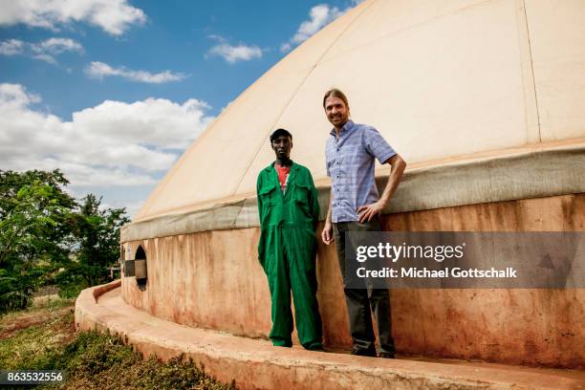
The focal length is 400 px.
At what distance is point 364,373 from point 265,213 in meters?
1.35

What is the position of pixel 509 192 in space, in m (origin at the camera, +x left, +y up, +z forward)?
(-1.29, 0.01, 2.36)

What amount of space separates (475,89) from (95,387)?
3.79 m

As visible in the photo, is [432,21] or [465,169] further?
[432,21]

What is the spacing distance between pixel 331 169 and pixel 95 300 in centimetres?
540

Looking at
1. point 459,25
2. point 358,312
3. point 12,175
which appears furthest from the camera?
point 12,175

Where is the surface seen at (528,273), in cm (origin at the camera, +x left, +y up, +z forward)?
(-138, -46, 232)

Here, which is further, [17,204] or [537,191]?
[17,204]

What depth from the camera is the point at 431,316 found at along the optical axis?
2.58m

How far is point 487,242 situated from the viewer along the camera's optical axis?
2.42 m

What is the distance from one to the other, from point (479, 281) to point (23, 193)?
10.0 meters

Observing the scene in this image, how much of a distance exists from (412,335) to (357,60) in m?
2.72

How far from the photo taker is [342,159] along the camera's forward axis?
102 inches

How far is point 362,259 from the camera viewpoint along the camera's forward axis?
8.23 feet

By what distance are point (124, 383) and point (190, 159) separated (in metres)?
3.41

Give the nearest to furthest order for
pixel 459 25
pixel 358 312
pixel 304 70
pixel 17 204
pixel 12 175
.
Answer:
1. pixel 358 312
2. pixel 459 25
3. pixel 304 70
4. pixel 17 204
5. pixel 12 175

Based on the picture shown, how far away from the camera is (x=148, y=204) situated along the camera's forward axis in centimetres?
630

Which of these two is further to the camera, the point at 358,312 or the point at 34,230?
the point at 34,230

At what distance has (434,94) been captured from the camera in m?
3.14

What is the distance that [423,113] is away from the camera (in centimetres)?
309

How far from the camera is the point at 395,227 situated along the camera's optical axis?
271 centimetres

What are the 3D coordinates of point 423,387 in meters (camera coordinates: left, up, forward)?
(-0.65, -0.95, 1.95)

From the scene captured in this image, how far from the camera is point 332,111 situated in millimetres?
2580
